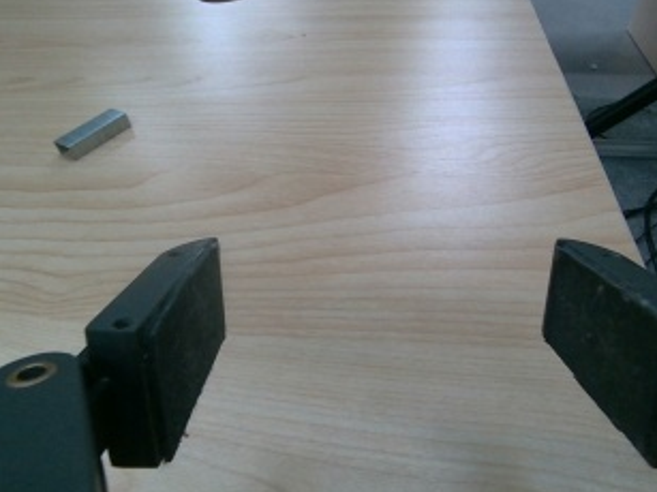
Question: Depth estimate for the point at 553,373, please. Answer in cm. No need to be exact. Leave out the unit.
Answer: 13

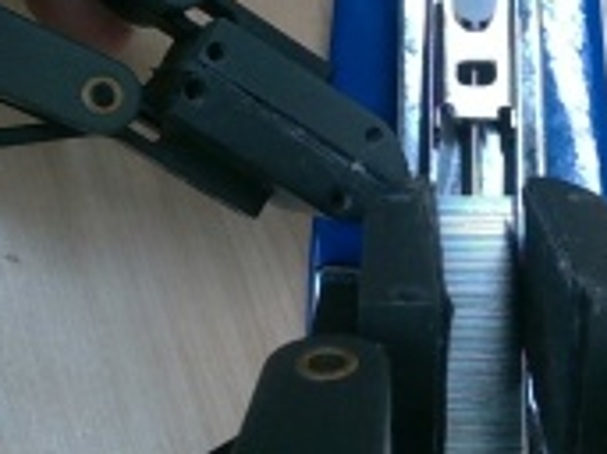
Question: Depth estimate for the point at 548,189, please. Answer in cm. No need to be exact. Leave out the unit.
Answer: 9

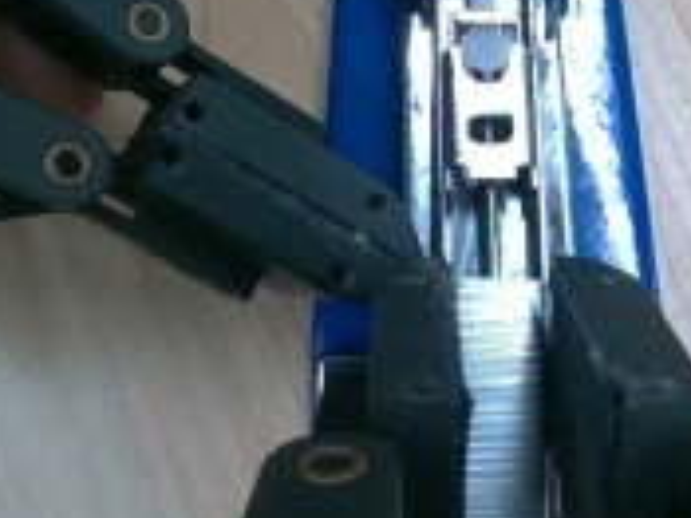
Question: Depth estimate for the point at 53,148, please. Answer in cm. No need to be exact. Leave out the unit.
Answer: 10

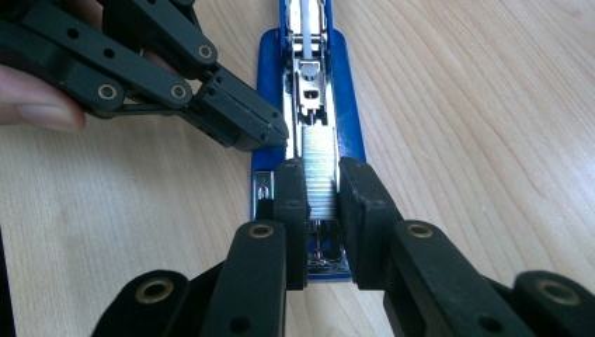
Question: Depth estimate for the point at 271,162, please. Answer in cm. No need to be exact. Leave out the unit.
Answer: 14

